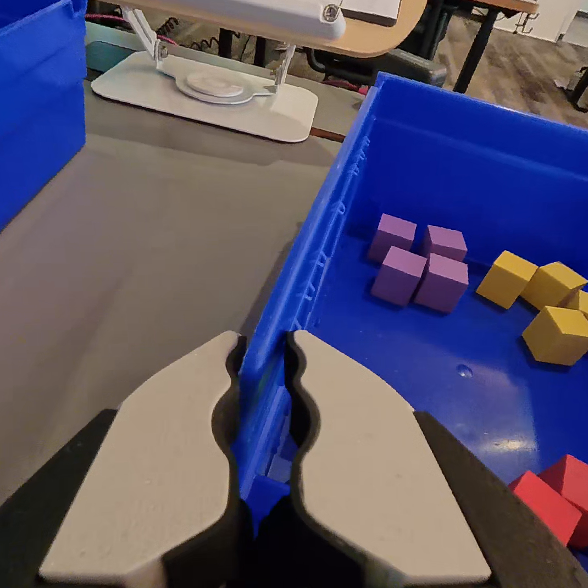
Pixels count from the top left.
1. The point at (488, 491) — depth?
It's about 7.5 cm away.
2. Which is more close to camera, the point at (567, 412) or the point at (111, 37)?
The point at (567, 412), by the look of it.
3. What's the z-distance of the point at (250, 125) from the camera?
It's about 47.6 cm away.
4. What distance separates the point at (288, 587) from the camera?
It's roughly 15.0 cm from the lens.
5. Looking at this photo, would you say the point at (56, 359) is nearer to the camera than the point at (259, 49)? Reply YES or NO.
YES.
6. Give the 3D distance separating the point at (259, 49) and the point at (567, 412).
The distance is about 257.7 cm.
